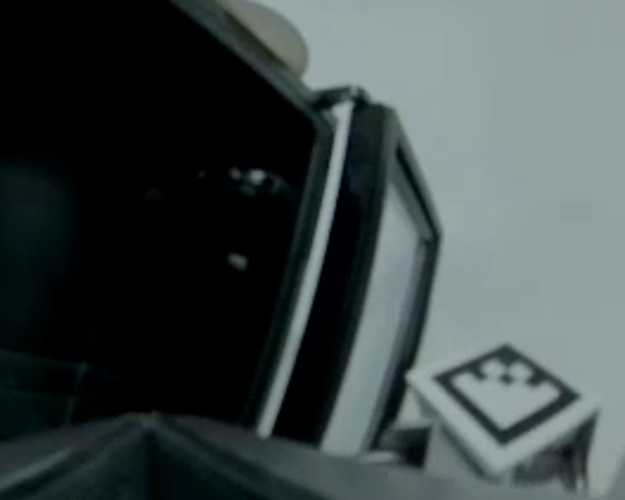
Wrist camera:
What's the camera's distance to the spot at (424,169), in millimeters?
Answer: 748 mm.
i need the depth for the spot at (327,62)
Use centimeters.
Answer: 91.4 cm.
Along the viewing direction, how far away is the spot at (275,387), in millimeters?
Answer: 334 mm.
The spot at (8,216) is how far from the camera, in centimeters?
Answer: 33.8 cm.
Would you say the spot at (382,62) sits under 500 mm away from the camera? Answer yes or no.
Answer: No.
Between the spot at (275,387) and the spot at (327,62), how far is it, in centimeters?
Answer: 84.7 cm.
